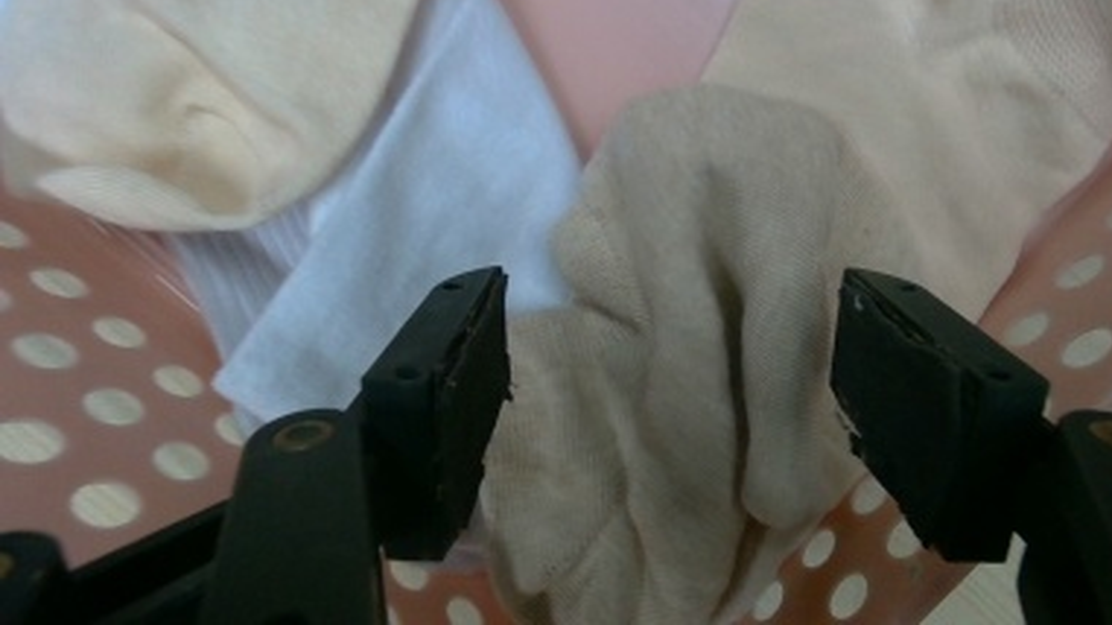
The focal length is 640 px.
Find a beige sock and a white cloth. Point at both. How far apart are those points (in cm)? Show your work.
Beige sock: pixel (199, 39), depth ≈ 11.7 cm
White cloth: pixel (445, 205), depth ≈ 12.4 cm
Gap in the image plane ≈ 5.4 cm
Depth gap = 12.4 − 11.7 = 0.7 cm
Total distance = √(gap in the image plane² + depth gap²) = √(5.4² + 0.7²) = 5.4 cm
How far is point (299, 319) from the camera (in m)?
0.11
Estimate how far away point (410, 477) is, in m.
0.07
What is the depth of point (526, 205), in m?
0.13
